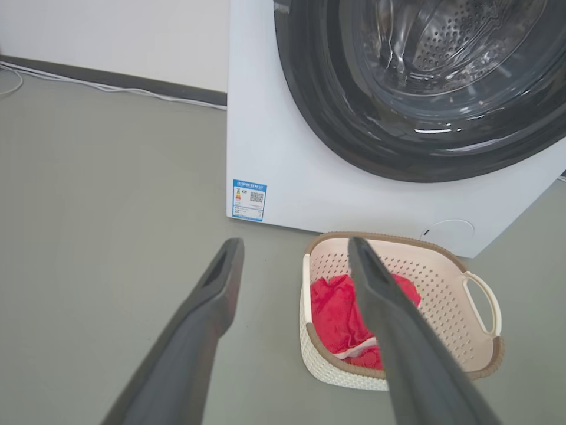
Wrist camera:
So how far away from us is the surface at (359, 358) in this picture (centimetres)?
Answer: Its depth is about 43.9 centimetres.
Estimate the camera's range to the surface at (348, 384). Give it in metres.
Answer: Depth: 0.417 metres.
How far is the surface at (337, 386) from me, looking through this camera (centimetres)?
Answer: Roughly 45.5 centimetres.
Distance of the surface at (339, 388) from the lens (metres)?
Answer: Approximately 0.457 metres.
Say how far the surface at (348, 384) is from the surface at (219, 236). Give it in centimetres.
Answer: ~37.2 centimetres
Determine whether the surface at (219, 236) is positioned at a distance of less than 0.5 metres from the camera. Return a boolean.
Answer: false
